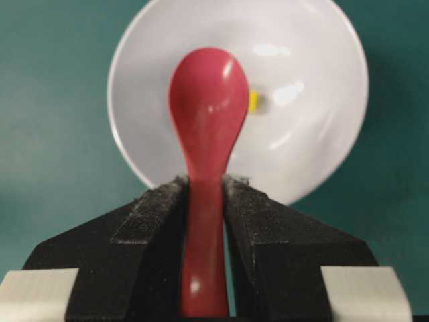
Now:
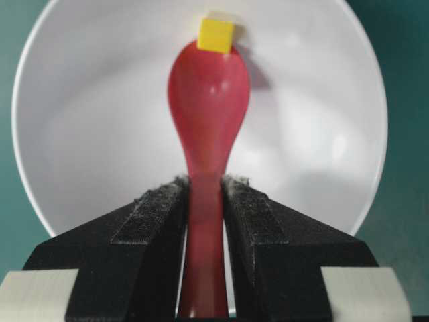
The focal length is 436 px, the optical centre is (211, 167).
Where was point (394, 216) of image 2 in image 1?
[374, 199]
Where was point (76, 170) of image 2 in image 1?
[139, 120]
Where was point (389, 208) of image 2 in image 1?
[370, 193]
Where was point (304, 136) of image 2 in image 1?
[305, 118]
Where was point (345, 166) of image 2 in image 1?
[333, 125]
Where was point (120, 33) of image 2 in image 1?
[184, 41]
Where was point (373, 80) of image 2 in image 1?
[350, 58]
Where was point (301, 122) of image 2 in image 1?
[303, 109]
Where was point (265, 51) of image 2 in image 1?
[279, 62]
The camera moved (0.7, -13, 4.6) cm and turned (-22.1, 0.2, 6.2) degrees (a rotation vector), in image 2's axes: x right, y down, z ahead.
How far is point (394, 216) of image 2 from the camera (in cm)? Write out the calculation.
Match in image 1: (374, 199)
Lens distortion: small
Without the rotation = (374, 199) rotated by (22.1, -0.2, -6.2) degrees = (374, 7)
Disparity in y = 7 - 216 = -209 px
Pixels from centre = 7 - 167 = -160 px
Depth = (focal length · move down - pixels from centre · move ahead) / disparity = (436 · (-13) - (-160) · 4.6) / (-209) = (-5668 - (-736)) / (-209) = -4932 / (-209) = 23.6 cm
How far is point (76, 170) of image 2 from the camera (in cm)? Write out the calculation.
Match in image 1: (139, 120)
Lens distortion: small
Without the rotation = (139, 120) rotated by (22.1, -0.2, -6.2) degrees = (113, -57)
Disparity in y = -57 - 170 = -227 px
Pixels from centre = -57 - 167 = -224 px
Depth = (focal length · move down - pixels from centre · move ahead) / disparity = (436 · (-13) - (-224) · 4.6) / (-227) = (-5668 - (-1030.4)) / (-227) = -4637.6 / (-227) = 20.4 cm
